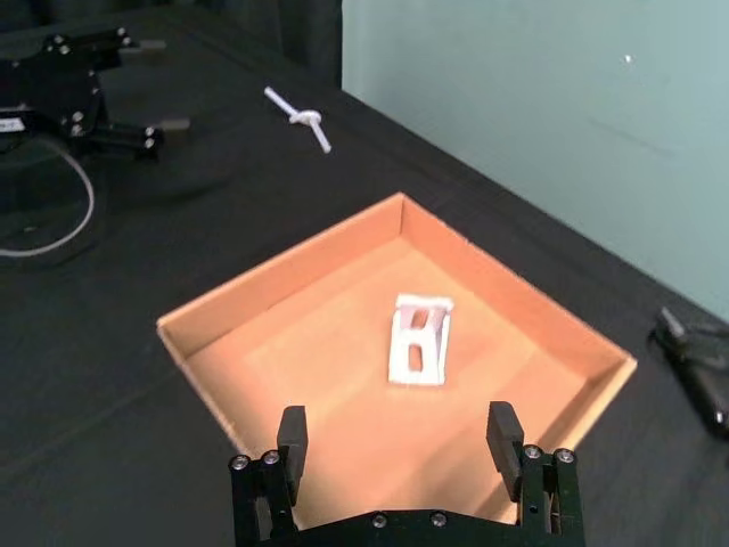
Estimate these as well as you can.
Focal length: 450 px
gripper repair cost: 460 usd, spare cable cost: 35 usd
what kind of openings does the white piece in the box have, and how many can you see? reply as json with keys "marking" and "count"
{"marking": "oblong slots", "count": 2}

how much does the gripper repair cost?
the gripper repair costs 460 usd.

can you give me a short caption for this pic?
a robot gripper reaches over an open box on a dark cloth-covered surface.

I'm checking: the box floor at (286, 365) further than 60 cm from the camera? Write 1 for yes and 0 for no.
0

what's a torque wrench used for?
it's used to tighten bolts or nuts to a specific torque.

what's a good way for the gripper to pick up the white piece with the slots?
grip it gently by its sides

